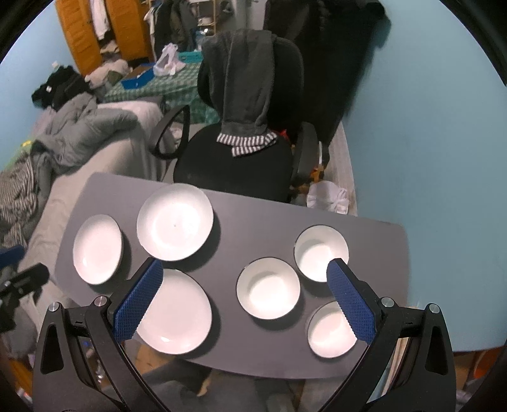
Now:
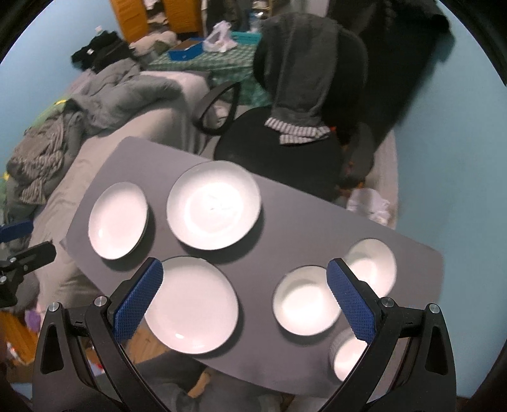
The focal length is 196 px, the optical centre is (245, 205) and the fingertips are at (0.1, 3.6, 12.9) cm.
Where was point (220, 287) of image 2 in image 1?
[192, 291]
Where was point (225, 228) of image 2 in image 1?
[187, 240]
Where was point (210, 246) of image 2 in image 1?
[177, 257]
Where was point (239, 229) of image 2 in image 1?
[199, 238]
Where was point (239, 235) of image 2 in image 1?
[200, 243]
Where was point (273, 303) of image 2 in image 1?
[240, 296]
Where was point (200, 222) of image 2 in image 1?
[166, 238]
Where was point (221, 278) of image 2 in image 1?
[192, 282]
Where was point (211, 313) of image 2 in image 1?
[189, 315]
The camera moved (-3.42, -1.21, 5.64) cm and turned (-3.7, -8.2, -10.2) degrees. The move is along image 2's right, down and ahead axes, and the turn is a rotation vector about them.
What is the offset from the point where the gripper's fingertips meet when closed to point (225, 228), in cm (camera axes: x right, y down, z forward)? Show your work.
Same point in image 1: (187, 240)
Lens distortion: too large to triangulate
Estimated depth ≈ 34.9 cm
Right of the camera = (x − centre x) × depth ÷ focal length = (225 − 245) × 34.9 ÷ 196 = -3.6 cm
Down from the camera = (y − centre y) × depth ÷ focal length = (228 − 205) × 34.9 ÷ 196 = 4.1 cm
Offset = (right, down, depth) − fingertips = (-3.6, 4.1, 34.9) − (0.1, 3.6, 12.9) = (-3.7, 0.5, 22.0) cm
Would the fingertips close on that exact spot? no
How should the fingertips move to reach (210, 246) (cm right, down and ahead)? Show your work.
Same point in image 1: (177, 257)
Lens distortion: too large to triangulate
Estimated depth ≈ 31.7 cm
Right of the camera ≈ -5.9 cm
Down from the camera ≈ 6.8 cm
Offset = (right, down, depth) − fingertips = (-5.9, 6.8, 31.7) − (0.1, 3.6, 12.9) = (-6.0, 3.2, 18.8) cm
Would the fingertips close on that exact spot? no
